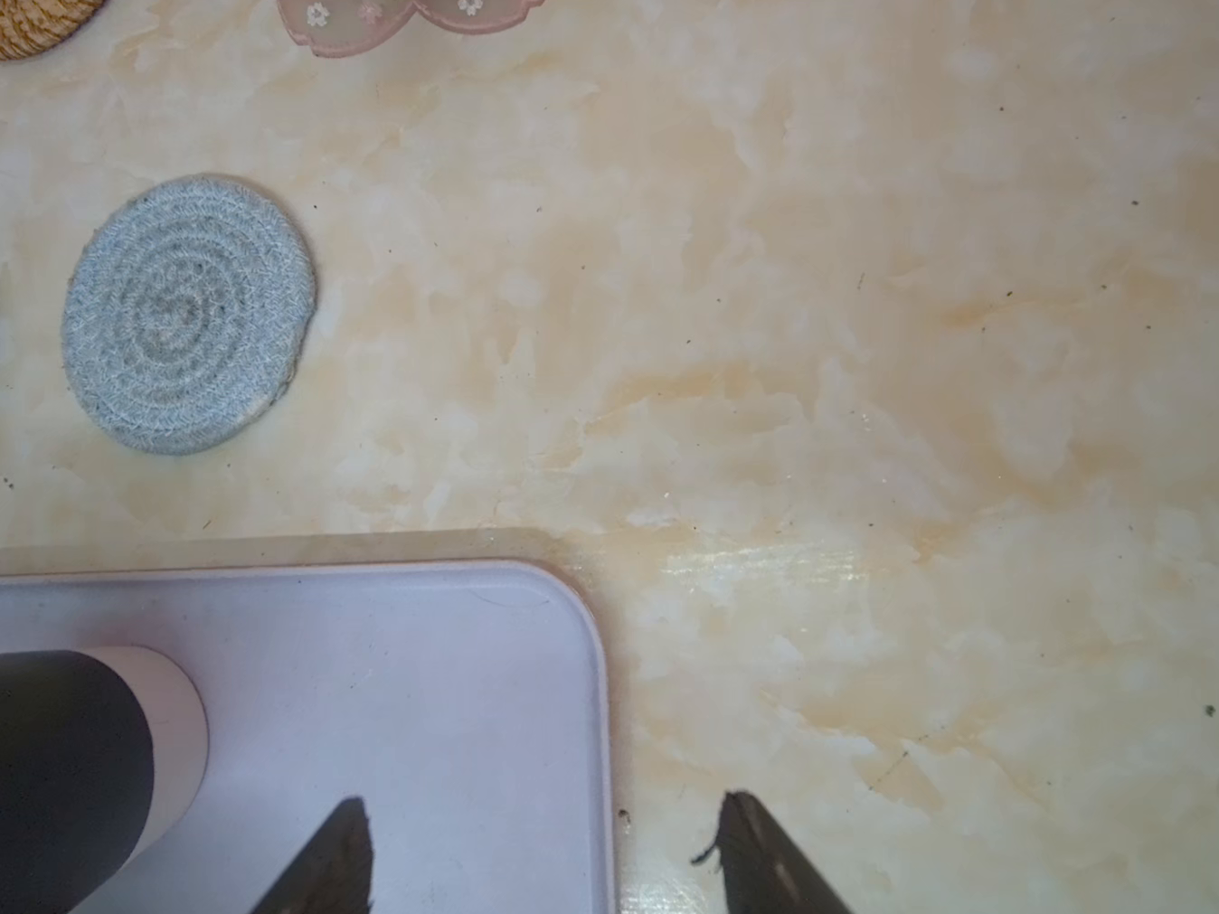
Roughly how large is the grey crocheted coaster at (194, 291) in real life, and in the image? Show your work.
Real span: about 10.6 cm
Opposite edges: (141, 449), (230, 180)
Span in pixels = sqrt((230 - 141)^2 + (449 - 180)^2) = 283 px
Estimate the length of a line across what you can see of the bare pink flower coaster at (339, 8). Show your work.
Real span: about 10.6 cm
Opposite edges: (280, 11), (528, 11)
Span in pixels = 528 - 280 = 248 px
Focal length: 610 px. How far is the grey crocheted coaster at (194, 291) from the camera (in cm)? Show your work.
Depth = focal length * real span / span in pixels = 610 * 10.6 / 283 = 22.8 cm
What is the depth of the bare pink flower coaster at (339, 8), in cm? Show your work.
Depth = focal length * real span / span in pixels = 610 * 10.6 / 248 = 26.1 cm
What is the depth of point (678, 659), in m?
0.21
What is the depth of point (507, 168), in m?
0.23
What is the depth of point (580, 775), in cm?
20.7
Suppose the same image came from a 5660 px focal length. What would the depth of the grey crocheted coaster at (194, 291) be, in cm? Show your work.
Depth = focal length * real span / span in pixels = 5660 * 10.6 / 283 = 212.0 cm
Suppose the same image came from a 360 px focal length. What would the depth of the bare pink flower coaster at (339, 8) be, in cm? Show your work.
Depth = focal length * real span / span in pixels = 360 * 10.6 / 248 = 15.4 cm
